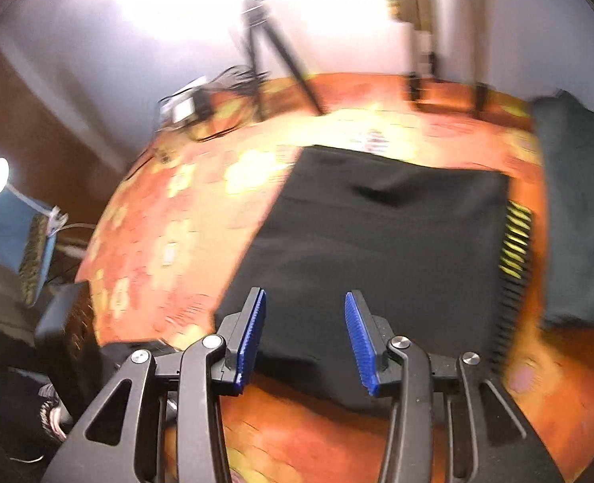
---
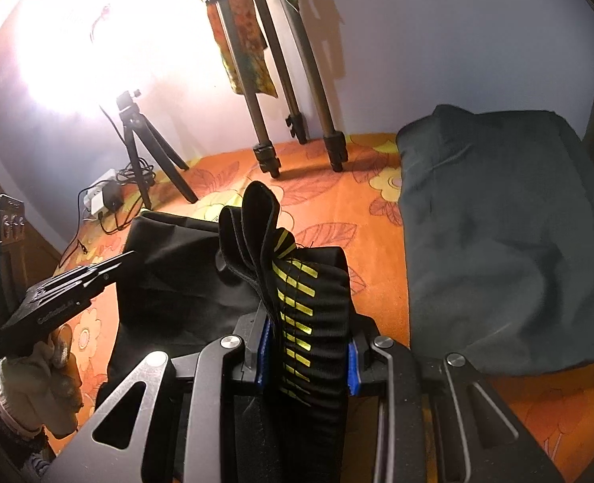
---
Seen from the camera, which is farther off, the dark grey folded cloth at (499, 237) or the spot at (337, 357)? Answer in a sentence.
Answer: The more distant is the dark grey folded cloth at (499, 237).
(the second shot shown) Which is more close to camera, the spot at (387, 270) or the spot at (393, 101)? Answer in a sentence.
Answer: The spot at (387, 270) is closest.
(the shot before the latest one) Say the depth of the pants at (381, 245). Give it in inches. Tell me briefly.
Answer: Maybe 8.1 inches.
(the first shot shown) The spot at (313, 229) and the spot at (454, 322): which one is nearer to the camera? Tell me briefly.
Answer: Looks like the spot at (454, 322).
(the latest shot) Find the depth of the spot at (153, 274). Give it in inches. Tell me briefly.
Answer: Depth: 7.1 inches.
